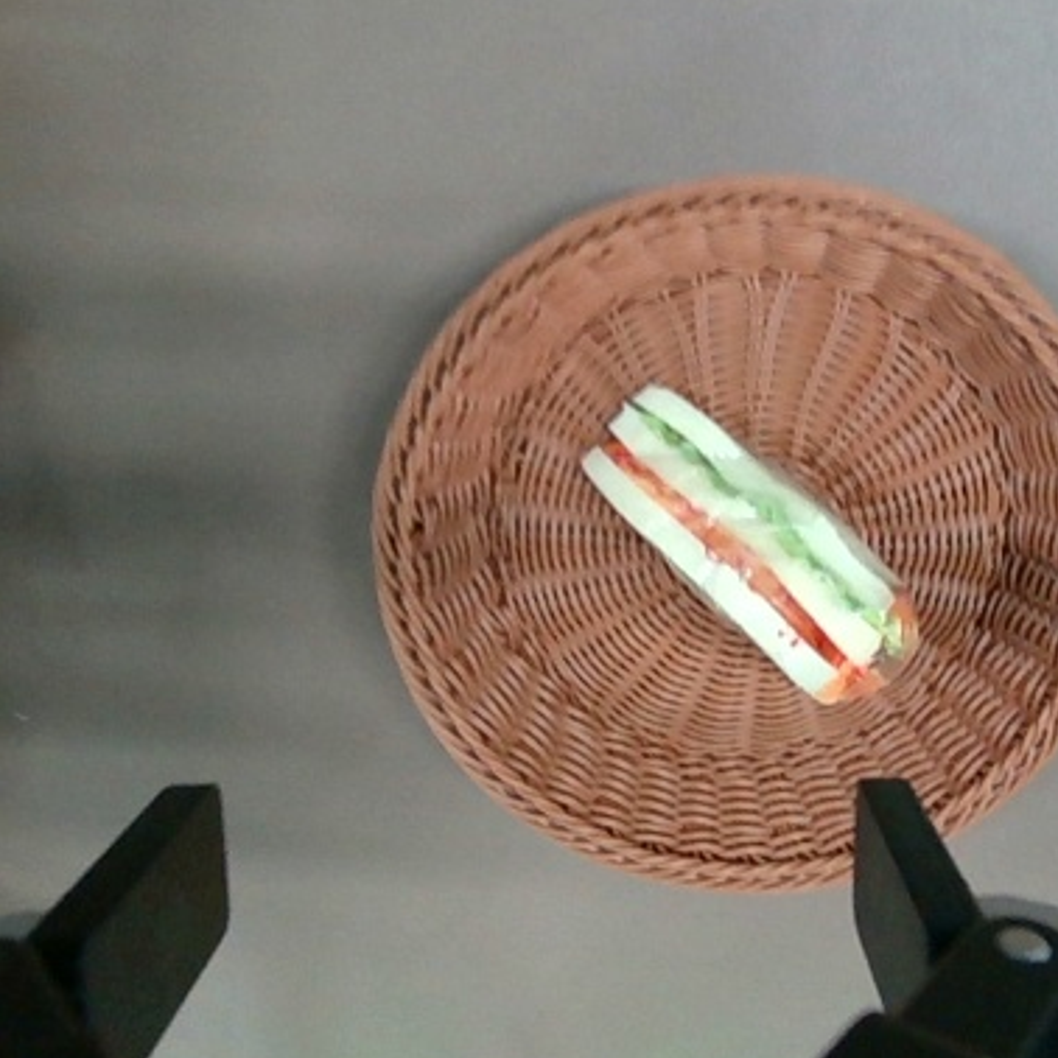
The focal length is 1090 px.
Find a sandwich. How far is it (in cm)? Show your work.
Location: (754, 547)
Endpoints: (703, 597), (802, 494)
Apparent size = √((802 - 703)² + (597 - 494)²) = 143 px
Physical size ≈ 5.1 cm
Depth = focal length · physical size / apparent size = 1090 · 5.1 / 143 = 38.9 cm
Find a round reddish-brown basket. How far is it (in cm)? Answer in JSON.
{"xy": [474, 675], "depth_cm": 45.4}
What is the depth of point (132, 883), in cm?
12.1
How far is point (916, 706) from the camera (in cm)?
47.8
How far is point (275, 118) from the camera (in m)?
0.433
